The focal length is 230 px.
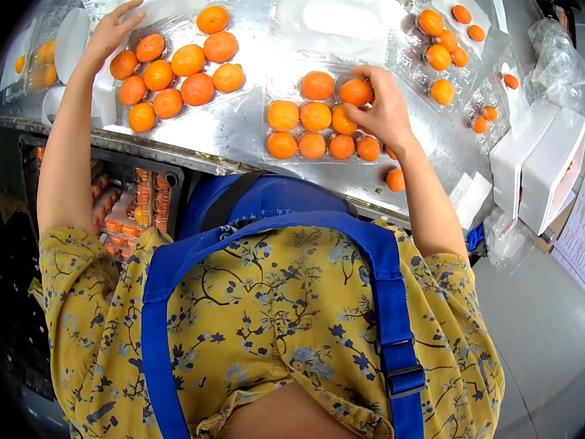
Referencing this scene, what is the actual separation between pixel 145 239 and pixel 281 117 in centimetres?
25.5

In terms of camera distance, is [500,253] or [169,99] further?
[500,253]

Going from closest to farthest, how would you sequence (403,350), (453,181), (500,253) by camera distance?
(403,350) → (453,181) → (500,253)

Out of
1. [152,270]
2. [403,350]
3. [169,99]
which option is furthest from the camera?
[169,99]

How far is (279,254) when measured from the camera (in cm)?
19.4

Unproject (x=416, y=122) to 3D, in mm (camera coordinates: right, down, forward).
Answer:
(261, -208, 396)

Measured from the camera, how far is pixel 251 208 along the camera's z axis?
263mm

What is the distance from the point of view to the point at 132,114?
269mm

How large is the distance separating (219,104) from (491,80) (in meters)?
0.658

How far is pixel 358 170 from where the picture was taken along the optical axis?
0.458 m

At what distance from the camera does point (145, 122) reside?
284mm

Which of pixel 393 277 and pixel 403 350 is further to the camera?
pixel 393 277

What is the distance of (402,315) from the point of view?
0.142 metres

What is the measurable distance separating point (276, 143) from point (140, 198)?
0.296 metres

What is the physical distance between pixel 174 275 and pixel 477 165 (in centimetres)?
74.6

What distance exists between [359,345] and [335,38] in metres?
0.413

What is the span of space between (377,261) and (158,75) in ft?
1.252

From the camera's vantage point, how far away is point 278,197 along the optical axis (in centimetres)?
27.9

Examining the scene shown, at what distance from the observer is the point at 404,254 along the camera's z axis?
0.243 m

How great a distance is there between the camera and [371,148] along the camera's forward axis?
0.379 meters

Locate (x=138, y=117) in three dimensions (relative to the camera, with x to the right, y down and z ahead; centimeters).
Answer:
(-25.2, -16.1, 27.4)

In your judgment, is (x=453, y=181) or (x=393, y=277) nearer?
(x=393, y=277)

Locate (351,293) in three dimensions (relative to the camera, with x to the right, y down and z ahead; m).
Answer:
(0.045, 0.058, 0.164)
